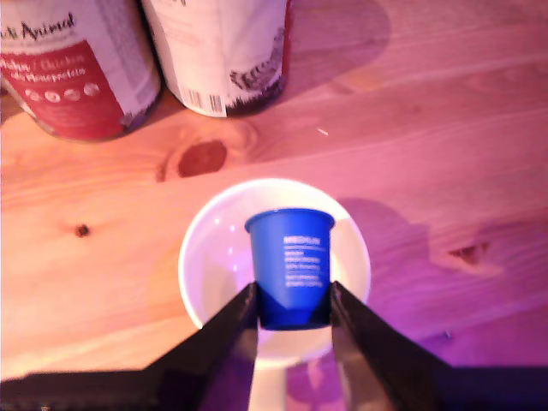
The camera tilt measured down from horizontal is 65 deg.
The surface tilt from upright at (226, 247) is 23 deg.
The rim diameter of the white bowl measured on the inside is 7.4 centimeters.
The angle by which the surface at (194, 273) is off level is 74 deg.
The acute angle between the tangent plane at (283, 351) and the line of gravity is 32 deg.
